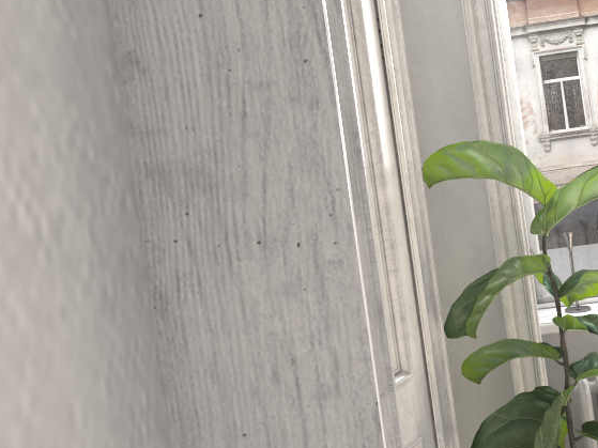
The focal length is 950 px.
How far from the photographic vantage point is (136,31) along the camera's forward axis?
23 centimetres

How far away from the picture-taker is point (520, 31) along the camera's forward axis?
3589 millimetres

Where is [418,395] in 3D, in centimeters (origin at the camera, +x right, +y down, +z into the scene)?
(31, 44, 248)

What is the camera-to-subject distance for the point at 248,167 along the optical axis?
0.75ft

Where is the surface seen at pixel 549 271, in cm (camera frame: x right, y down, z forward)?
(71, 13, 271)

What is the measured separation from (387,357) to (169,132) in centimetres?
113

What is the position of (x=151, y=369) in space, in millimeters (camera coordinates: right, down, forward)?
(-35, 34, 228)

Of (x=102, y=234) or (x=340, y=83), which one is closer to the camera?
(x=102, y=234)

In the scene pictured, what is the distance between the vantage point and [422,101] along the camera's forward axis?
10.4ft

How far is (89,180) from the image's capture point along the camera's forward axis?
201 mm

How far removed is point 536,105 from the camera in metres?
3.61

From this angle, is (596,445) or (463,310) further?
(596,445)

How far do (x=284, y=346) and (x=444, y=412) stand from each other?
2452 mm

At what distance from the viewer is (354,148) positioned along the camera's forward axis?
1305 mm

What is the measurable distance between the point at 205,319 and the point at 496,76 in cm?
300

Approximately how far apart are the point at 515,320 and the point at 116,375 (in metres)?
3.08

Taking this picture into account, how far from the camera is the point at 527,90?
3.61m

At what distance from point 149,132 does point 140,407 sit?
0.06 metres

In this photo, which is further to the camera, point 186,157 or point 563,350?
point 563,350

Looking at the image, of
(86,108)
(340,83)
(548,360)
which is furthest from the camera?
(548,360)

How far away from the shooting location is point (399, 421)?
4.39 ft

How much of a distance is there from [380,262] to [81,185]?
2213mm

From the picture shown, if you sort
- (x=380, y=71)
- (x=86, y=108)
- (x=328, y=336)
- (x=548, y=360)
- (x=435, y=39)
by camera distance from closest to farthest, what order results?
(x=86, y=108) < (x=328, y=336) < (x=380, y=71) < (x=435, y=39) < (x=548, y=360)
